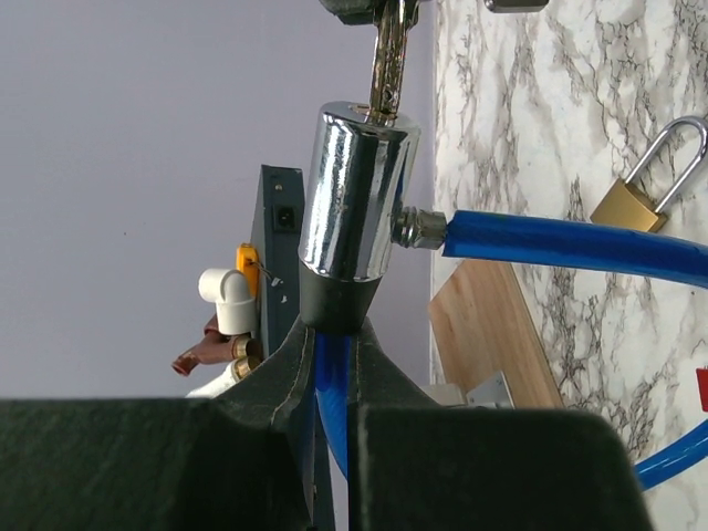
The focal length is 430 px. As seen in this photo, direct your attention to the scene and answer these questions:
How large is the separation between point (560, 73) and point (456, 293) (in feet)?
1.044

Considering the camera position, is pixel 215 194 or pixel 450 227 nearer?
pixel 450 227

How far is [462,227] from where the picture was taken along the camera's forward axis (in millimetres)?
112

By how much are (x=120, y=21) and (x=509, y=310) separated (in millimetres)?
685

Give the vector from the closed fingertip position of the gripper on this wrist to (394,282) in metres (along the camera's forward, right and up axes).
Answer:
(0.615, 0.072, -0.002)

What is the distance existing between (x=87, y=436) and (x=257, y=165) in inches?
27.47

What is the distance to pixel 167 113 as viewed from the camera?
2.137 ft

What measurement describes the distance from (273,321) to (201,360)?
105mm

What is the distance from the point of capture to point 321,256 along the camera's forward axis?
0.367 feet

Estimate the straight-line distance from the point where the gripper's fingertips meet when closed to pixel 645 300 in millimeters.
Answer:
334

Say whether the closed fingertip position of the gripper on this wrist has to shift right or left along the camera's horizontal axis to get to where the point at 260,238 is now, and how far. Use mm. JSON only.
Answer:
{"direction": "left", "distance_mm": 90}

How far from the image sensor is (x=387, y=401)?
0.077m

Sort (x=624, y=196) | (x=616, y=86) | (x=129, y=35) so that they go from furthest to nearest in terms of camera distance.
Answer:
1. (x=129, y=35)
2. (x=616, y=86)
3. (x=624, y=196)

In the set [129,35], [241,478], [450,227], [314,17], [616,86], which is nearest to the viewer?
[241,478]

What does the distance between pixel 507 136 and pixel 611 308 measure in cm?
26.3

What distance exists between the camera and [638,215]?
1.181 ft

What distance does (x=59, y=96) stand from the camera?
61.2 centimetres

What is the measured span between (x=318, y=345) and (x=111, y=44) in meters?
0.708

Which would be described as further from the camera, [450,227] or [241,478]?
[450,227]

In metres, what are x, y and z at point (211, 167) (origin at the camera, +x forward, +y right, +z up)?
(0.671, -0.226, 0.160)

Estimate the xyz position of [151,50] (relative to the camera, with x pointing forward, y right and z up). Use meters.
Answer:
(0.643, -0.309, 0.331)

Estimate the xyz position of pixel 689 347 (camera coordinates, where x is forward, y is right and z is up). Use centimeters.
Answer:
(33.1, 25.7, -5.9)

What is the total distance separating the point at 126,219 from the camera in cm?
63.9

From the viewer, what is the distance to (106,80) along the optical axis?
2.059ft

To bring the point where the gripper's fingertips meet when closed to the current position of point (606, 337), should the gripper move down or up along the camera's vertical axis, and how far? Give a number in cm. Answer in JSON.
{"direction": "down", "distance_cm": 4.5}

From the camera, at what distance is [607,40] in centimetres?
40.6

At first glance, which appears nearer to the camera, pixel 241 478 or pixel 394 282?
pixel 241 478
